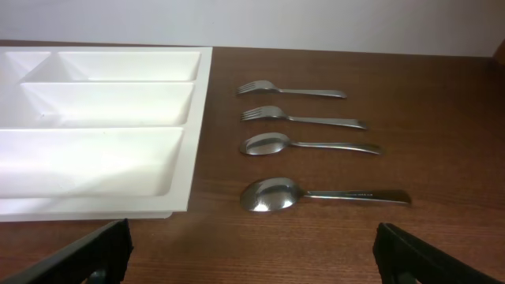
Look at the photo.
**Question:** What is the lateral distance, with direction, from the gripper tips to the metal utensil @ (271,194)?
[A] left 0.8 inches
[B] right 0.8 inches
**Answer:** [B] right 0.8 inches

**Question:** How far is the metal utensil @ (271,194) from where the picture was taken?
[A] 6.9 inches
[B] 10.8 inches
**Answer:** [B] 10.8 inches

